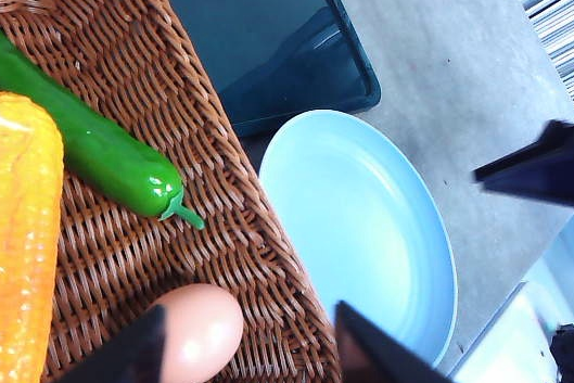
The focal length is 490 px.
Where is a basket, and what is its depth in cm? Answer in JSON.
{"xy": [83, 4], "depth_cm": 27.3}
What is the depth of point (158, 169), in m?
0.240
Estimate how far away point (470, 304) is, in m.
0.448
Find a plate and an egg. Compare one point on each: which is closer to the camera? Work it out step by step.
Plate: at (355, 207), depth ≈ 39.5 cm
Egg: at (203, 314), depth ≈ 22.6 cm
Compare the depths: 22.6 < 39.5
Answer: egg
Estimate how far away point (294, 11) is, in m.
0.439
